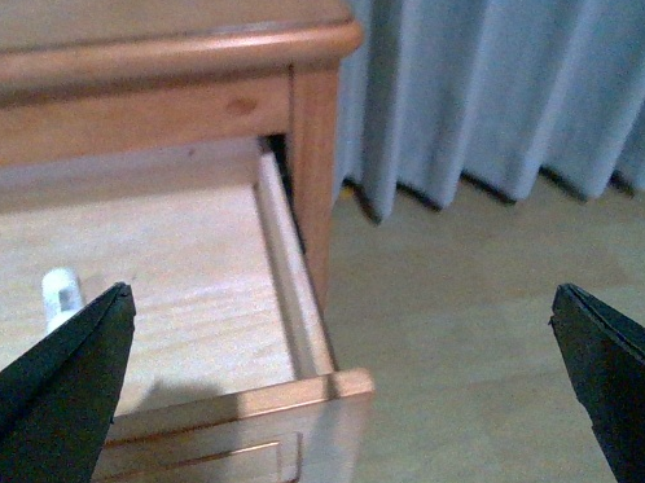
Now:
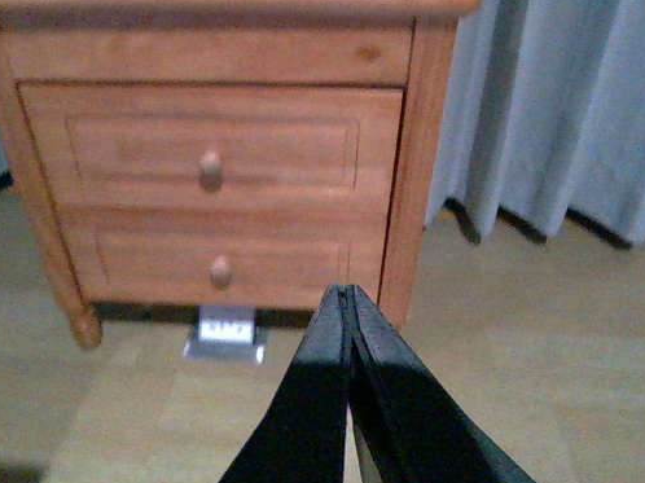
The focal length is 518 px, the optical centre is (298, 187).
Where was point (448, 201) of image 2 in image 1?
[346, 181]
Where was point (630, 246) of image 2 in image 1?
[516, 202]
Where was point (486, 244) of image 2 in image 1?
[387, 221]
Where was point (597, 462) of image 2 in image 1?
[514, 437]
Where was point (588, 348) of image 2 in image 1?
[493, 318]
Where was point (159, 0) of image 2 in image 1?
out of view
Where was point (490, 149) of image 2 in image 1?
[381, 131]
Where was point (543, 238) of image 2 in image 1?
[439, 207]
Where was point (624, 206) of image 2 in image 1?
[509, 166]
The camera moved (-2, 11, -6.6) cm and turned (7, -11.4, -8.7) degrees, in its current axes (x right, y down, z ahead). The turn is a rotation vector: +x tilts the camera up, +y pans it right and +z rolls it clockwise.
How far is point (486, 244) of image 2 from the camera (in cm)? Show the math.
Match in image 1: (387, 221)
Lens distortion: small
With the camera's turn undone = (387, 221) rotated by (-7, 11.4, 8.7) degrees = (489, 312)
Parallax in y = 312 - 244 = 68 px
Pixels from centre = 312 - 187 = 125 px
Depth = (focal length * move down - pixels from centre * move ahead) / parallax = (518 * 11 - 125 * (-6.6)) / 68 = (5698 - (-825)) / 68 = 6523 / 68 = 95.9 cm
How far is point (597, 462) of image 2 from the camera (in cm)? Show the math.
Match in image 1: (514, 437)
Lens distortion: small
With the camera's turn undone = (514, 437) rotated by (-7, 11.4, 8.7) degrees = (616, 600)
Parallax in y = 600 - 462 = 138 px
Pixels from centre = 600 - 187 = 413 px
Depth = (focal length * move down - pixels from centre * move ahead) / parallax = (518 * 11 - 413 * (-6.6)) / 138 = (5698 - (-2725.8)) / 138 = 8423.8 / 138 = 61.0 cm
